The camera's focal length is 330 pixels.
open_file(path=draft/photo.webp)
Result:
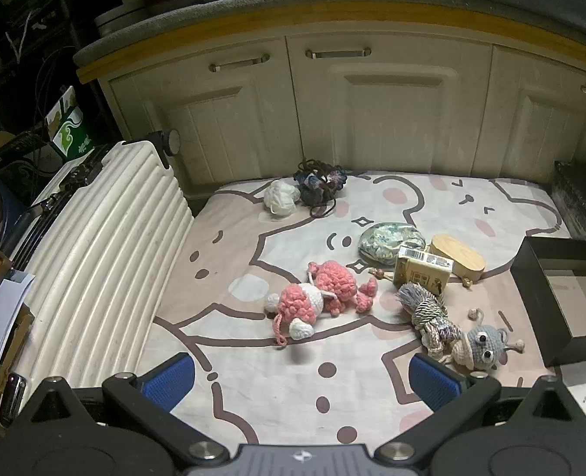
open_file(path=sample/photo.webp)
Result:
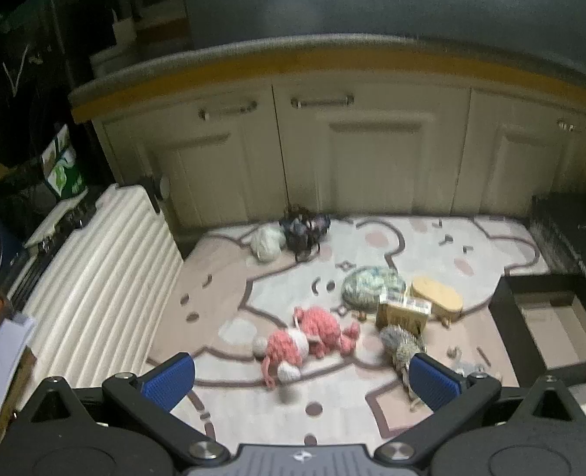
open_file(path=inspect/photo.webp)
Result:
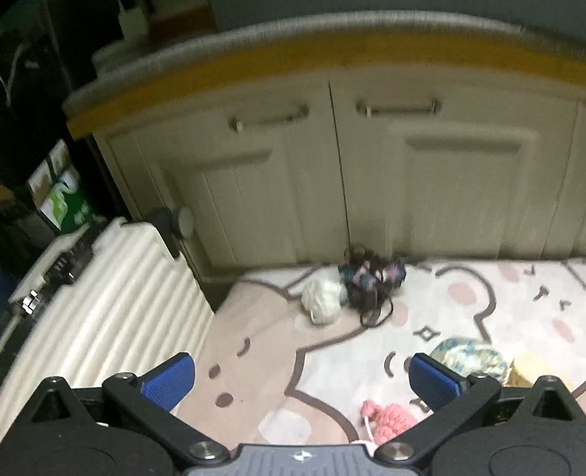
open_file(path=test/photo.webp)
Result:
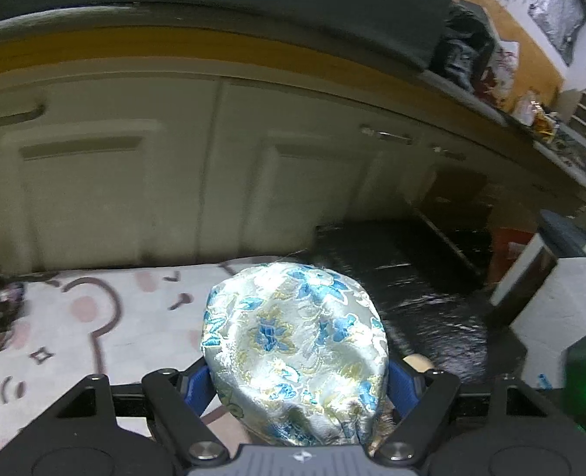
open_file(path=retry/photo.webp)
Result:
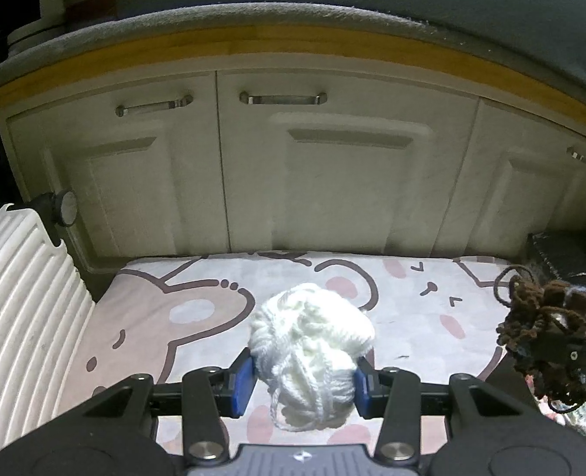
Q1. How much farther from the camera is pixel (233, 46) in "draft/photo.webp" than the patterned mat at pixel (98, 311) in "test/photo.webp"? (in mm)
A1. 102

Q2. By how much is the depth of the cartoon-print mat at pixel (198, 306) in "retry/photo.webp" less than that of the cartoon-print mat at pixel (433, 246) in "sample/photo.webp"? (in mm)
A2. 150

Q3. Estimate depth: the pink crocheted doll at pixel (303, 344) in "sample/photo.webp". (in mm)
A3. 406

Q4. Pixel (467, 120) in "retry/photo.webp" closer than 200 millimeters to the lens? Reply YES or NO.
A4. NO

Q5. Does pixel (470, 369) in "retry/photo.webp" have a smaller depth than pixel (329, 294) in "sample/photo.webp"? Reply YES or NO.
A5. YES

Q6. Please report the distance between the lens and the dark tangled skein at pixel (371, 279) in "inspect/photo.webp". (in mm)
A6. 433

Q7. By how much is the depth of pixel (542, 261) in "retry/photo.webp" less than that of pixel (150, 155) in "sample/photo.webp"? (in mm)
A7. 155

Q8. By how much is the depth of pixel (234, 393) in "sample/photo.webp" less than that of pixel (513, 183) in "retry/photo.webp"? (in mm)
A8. 62

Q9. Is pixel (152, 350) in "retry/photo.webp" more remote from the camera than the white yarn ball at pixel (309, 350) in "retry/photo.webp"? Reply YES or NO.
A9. YES

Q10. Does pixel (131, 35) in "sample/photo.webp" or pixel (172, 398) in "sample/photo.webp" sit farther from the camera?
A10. pixel (131, 35) in "sample/photo.webp"

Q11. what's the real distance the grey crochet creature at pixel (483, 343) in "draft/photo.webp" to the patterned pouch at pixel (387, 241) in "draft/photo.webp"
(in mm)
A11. 204

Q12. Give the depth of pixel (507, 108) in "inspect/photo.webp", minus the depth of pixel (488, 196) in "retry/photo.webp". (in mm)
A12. -140

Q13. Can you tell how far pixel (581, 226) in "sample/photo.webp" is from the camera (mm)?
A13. 474

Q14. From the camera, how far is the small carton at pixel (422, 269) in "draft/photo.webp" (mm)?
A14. 394

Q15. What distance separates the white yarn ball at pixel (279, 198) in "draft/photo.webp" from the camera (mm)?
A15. 558

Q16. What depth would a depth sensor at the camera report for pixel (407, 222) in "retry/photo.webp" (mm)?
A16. 505

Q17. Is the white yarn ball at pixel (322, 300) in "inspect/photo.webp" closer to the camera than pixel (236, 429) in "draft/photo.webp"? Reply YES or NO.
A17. NO

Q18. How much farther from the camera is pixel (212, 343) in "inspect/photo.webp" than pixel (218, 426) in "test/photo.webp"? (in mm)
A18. 155

